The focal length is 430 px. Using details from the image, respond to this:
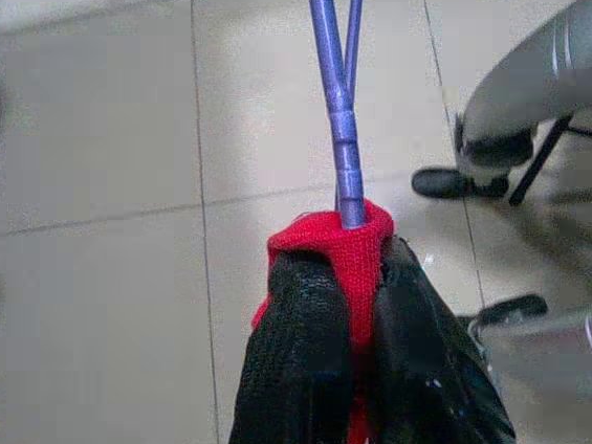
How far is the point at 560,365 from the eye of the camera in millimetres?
366

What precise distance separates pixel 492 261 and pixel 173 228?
2.190ft

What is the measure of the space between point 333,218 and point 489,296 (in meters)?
0.800

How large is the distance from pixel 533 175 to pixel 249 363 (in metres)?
0.876

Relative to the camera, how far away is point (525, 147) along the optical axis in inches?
20.44

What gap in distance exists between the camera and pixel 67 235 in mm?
996

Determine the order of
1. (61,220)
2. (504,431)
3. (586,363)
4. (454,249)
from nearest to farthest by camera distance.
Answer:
(504,431) < (586,363) < (454,249) < (61,220)

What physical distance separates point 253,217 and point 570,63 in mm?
665

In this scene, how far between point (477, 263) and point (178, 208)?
0.636 m

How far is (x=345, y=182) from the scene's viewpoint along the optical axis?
0.075m

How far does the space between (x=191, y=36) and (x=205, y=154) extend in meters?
0.304

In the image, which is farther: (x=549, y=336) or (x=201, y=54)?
(x=201, y=54)

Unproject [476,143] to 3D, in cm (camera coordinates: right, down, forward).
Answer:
(23.0, -9.9, 53.2)

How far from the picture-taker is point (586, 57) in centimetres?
34.1

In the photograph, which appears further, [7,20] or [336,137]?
[7,20]

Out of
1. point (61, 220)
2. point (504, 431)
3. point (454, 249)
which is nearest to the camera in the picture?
point (504, 431)

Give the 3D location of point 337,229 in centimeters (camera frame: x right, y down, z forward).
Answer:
(0.7, 0.1, 7.4)

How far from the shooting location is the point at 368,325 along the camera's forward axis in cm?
6.8

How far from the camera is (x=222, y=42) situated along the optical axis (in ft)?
3.303

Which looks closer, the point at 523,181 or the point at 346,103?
the point at 346,103

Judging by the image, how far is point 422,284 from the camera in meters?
0.069

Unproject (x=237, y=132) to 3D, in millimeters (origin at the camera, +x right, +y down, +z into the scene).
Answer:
(-130, -200, 959)

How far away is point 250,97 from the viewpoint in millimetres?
967
